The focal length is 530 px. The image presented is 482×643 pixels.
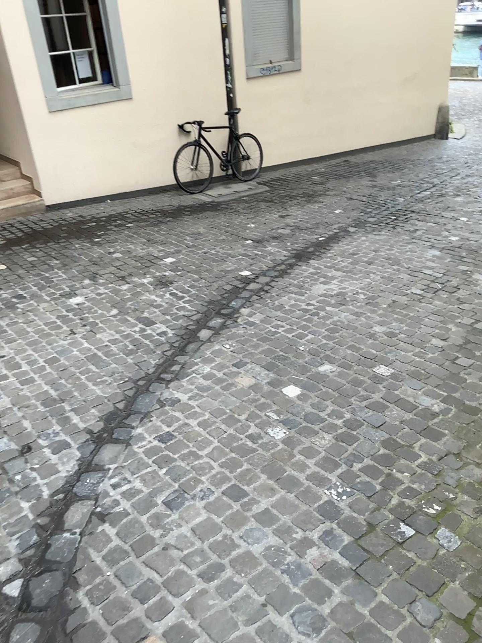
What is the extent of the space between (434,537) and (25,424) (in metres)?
1.97

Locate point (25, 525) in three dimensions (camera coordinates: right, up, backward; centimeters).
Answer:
(-85, -83, -211)

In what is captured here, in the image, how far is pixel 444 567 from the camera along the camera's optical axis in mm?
1776

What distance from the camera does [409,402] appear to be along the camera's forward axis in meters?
2.72

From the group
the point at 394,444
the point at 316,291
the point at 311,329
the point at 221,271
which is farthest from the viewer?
the point at 221,271

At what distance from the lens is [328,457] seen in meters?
2.35

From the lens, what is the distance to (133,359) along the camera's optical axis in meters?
3.32

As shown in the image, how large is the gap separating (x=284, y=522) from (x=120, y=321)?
2.19m

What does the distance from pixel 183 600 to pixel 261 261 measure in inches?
131

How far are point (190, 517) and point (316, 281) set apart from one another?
2.62 meters

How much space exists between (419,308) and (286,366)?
121 centimetres

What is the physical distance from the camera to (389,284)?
166 inches

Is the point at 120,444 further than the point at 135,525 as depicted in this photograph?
Yes

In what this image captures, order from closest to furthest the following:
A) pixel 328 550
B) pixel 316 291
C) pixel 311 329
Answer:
pixel 328 550
pixel 311 329
pixel 316 291

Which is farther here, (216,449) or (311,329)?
(311,329)

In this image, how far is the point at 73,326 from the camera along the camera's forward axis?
12.3ft

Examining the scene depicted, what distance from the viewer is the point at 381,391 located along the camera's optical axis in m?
2.83

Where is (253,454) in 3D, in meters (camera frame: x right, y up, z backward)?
(0.06, -0.63, -2.40)

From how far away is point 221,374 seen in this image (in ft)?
10.2

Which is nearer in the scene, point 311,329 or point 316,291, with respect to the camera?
point 311,329

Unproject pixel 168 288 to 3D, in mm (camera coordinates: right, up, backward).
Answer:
(-578, 207, -4305)

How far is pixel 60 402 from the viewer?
9.51 feet

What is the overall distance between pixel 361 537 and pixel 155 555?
0.74 m
